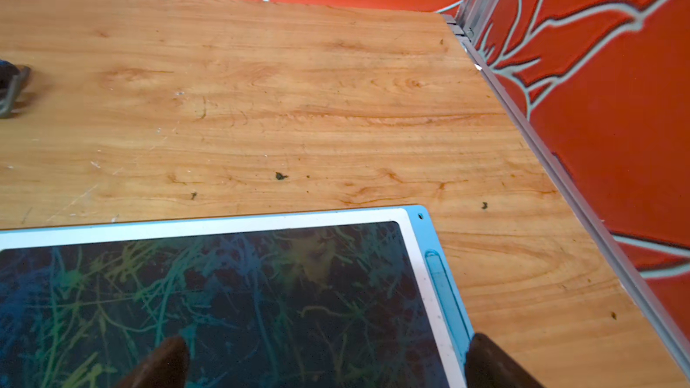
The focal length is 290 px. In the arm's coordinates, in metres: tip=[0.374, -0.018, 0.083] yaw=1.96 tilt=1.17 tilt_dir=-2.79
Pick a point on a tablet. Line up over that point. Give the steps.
Tablet: pixel (313, 309)
Where the gripper would land: (317, 385)
Gap right in the picture ≈ -0.003 m
Gap up in the picture ≈ 0.034 m
Picture right, in the arm's axes = (cos(yaw), sin(yaw)) = (cos(1.96), sin(1.96)) = (-0.379, 0.925)
Picture up, in the arm's axes = (-sin(yaw), cos(yaw)) = (-0.925, -0.379)
Move = gap right * picture right + gap up * picture up = -0.003 * (-0.379, 0.925) + 0.034 * (-0.925, -0.379) = (-0.030, -0.016) m
Goal = tip + move = (0.374, -0.018) + (-0.030, -0.016) = (0.344, -0.034) m
Length of the move = sqrt((-0.030)^2 + (-0.016)^2) = 0.034 m
Lined up before the move (within 0.02 m)? 0.034 >= 0.02, so no
